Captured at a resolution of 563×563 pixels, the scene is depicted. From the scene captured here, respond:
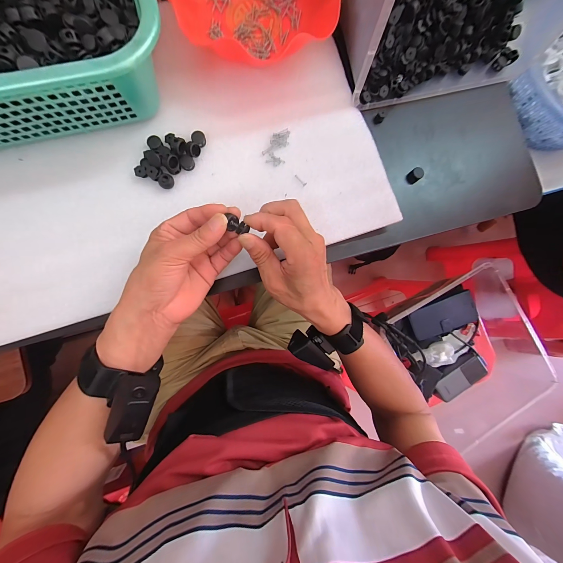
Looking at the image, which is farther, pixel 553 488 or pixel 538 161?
pixel 553 488

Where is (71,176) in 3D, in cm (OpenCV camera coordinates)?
(-25.5, -12.7, 29.6)

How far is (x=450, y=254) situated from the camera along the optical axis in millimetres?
1097

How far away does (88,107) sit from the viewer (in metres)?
0.257

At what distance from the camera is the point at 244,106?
323 mm

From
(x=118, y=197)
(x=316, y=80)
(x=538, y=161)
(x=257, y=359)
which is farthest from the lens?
(x=538, y=161)

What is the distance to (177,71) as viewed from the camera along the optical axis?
310 mm

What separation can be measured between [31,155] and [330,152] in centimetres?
36.6

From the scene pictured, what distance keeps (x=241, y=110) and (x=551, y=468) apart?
70.33 inches

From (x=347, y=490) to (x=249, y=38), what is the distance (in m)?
0.540

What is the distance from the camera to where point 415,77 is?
1.130 ft

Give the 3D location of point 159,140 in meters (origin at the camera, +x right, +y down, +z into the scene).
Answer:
(-0.150, -0.174, 0.300)

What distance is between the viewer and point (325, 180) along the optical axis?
0.325 meters

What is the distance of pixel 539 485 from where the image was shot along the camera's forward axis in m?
1.031

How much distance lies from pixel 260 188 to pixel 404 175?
0.211m

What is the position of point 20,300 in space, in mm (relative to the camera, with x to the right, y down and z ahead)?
(-295, 22, 276)

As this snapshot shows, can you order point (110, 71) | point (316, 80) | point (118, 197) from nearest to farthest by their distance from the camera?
point (110, 71) < point (118, 197) < point (316, 80)

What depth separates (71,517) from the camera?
0.773ft

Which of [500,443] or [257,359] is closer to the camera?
[257,359]

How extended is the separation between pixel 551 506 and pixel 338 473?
149.3 cm

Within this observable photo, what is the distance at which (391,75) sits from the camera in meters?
0.341

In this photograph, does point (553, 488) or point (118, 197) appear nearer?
point (118, 197)

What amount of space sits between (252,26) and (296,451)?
53.4 centimetres
